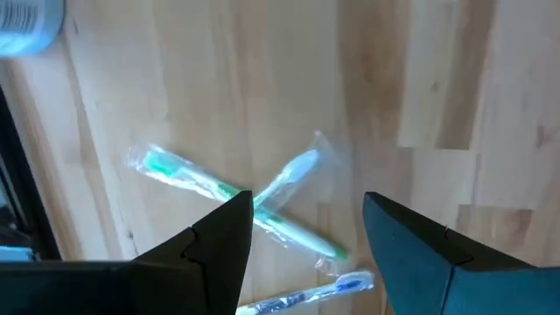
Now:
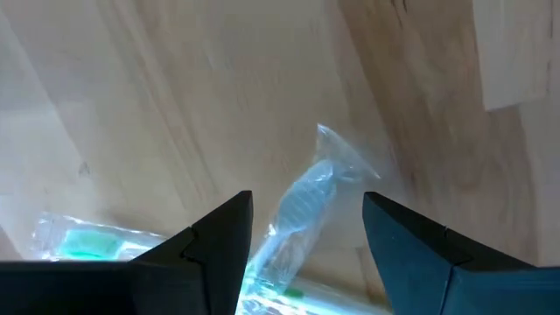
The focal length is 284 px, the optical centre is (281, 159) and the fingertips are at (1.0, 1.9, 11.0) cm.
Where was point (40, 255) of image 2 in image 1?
[131, 163]
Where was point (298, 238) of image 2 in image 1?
[289, 187]
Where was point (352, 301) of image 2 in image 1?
[307, 232]
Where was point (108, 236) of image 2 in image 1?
[174, 161]
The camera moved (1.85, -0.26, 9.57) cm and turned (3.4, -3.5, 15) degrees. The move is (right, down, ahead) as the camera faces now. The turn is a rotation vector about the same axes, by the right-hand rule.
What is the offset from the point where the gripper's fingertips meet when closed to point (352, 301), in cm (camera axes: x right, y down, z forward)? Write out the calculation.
Match in image 1: (307, 232)
Lens distortion: small
Corrected for the turn = (307, 232) rotated by (-3.4, 3.5, -15) degrees = (346, 239)
Disparity in y = 239 - 301 = -62 px
Pixels from centre = 239 - 159 = 80 px
Depth = (focal length * move down - pixels from centre * move ahead) / disparity = (284 * (-0.26) - 80 * 9.57) / (-62) = (-73.84 - 765.6) / (-62) = -839.44 / (-62) = 13.5 cm
Right of the camera = (x - centre x) * depth / focal length = (352 - 281) * 13.5 / 284 = 3.4 cm
Down from the camera = (y - centre y) * depth / focal length = (301 - 159) * 13.5 / 284 = 6.8 cm
From the fingertips = (right, down, depth) - fingertips = (3.4, 6.8, 13.5) - (1.0, 1.9, 11.0) = (2.4, 4.9, 2.5) cm
Between the fingers? no
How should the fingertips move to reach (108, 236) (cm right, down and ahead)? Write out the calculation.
Match in image 1: (174, 161)
Lens distortion: small
Corrected for the turn = (174, 161) rotated by (-3.4, 3.5, -15) degrees = (199, 202)
Disparity in x = 199 - 108 = 91 px
Pixels from centre = 199 - 281 = -82 px
Depth = (focal length * move right - pixels from centre * move ahead) / disparity = (284 * 1.85 - (-82) * 9.57) / 91 = (525.4 - (-784.74)) / 91 = 1310.14 / 91 = 14.4 cm
Right of the camera = (x - centre x) * depth / focal length = (108 - 281) * 14.4 / 284 = -8.8 cm
Down from the camera = (y - centre y) * depth / focal length = (236 - 159) * 14.4 / 284 = 3.9 cm
From the fingertips = (right, down, depth) - fingertips = (-8.8, 3.9, 14.4) - (1.0, 1.9, 11.0) = (-9.8, 2.0, 3.4) cm
Between the fingers? no
